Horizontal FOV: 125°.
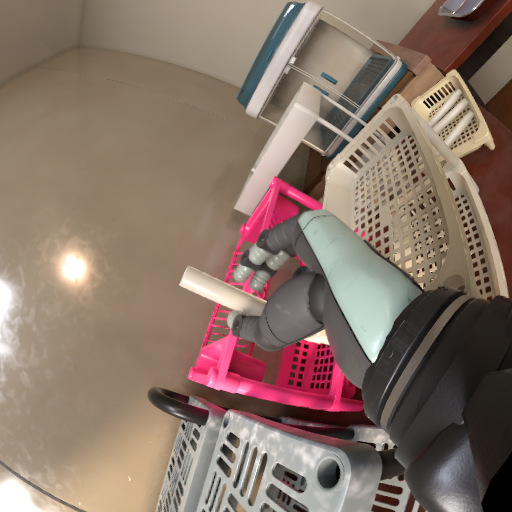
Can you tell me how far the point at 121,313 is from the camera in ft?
1.45

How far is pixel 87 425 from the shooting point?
30.2cm

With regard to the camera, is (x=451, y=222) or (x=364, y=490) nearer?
(x=364, y=490)

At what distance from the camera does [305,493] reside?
0.08 metres

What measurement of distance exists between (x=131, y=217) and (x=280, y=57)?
563 millimetres

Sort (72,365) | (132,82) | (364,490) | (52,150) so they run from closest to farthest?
(364,490) < (72,365) < (52,150) < (132,82)

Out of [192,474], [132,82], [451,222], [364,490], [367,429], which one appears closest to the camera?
[364,490]

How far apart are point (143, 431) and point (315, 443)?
1.454ft

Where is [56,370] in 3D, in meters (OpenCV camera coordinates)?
(-0.419, 0.241, 0.323)

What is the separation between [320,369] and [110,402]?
0.46m

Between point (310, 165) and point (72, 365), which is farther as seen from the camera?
point (310, 165)

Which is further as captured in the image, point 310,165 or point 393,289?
point 310,165

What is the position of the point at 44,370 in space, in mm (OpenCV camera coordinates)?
(-448, 243, 308)

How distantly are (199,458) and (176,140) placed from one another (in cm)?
86.2

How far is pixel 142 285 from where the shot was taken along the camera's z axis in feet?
1.60

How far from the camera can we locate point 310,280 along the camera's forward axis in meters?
0.10

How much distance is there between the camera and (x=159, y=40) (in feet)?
2.86

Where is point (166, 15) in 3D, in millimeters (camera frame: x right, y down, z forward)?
(-496, -1332, 732)

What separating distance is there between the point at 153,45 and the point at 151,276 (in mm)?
1412

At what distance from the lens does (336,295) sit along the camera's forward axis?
8.3 cm

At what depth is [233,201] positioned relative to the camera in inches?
27.55

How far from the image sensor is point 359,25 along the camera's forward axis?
643mm

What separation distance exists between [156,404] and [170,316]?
25.2cm
